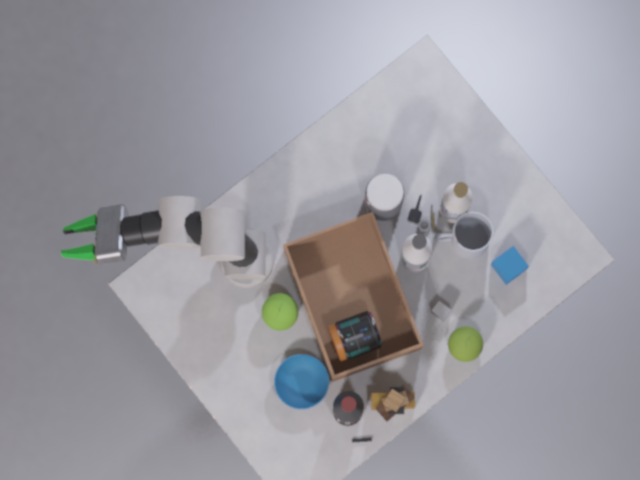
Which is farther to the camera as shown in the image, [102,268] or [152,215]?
[102,268]

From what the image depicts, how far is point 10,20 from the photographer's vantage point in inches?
200.38

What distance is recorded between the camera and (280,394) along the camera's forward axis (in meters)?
4.03

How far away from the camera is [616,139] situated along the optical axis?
5.03 metres

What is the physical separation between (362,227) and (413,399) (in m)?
0.39

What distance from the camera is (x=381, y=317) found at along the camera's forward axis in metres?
4.08

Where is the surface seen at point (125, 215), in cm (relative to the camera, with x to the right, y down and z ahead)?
(-38.6, -4.9, 382.4)

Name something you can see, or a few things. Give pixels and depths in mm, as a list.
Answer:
- block (509, 265): 4043 mm

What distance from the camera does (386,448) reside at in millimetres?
4907

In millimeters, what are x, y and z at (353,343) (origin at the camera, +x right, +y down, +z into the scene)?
(69, 214, 3991)

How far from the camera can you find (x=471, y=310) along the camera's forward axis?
4084 millimetres

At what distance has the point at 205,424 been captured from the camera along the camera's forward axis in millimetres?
4918

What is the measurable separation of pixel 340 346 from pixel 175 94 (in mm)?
1293

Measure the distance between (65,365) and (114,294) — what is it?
0.22m

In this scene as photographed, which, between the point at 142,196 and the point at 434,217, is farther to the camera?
the point at 142,196

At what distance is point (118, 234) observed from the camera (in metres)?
3.78

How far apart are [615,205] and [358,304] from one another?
1.17 metres

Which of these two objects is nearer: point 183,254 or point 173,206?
point 173,206
